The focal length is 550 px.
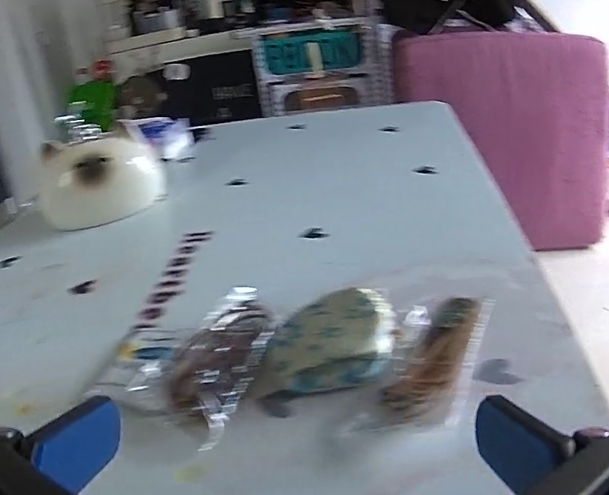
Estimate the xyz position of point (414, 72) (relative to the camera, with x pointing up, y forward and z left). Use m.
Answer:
(0.560, 1.686, -0.352)

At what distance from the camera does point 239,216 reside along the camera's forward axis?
0.654 m

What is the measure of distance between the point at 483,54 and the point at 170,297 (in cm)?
148.5

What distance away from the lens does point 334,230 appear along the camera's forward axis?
588mm

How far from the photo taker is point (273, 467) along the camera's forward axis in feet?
1.026

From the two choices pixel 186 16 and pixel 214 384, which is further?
pixel 186 16

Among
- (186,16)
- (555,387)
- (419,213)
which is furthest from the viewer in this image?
(186,16)

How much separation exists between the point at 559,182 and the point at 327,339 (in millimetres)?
1674

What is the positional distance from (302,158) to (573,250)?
4.810 ft

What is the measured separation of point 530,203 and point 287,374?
5.465 feet

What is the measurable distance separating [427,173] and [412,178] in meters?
0.024

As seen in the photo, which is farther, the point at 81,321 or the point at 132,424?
the point at 81,321

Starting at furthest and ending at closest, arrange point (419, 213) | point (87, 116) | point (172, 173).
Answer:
point (87, 116) > point (172, 173) > point (419, 213)

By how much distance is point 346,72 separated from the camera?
187.1cm

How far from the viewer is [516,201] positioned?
1.808m

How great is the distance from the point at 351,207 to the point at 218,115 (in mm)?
1546

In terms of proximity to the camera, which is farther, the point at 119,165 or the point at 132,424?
the point at 119,165

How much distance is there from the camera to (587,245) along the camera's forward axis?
1865 millimetres

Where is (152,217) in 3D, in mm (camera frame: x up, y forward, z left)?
(39, 692, 196)

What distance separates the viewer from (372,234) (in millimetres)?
567

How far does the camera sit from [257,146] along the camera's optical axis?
89.1 centimetres

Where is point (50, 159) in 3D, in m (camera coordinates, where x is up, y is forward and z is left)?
(0.118, 0.673, 0.336)

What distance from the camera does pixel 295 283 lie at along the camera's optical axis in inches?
19.69
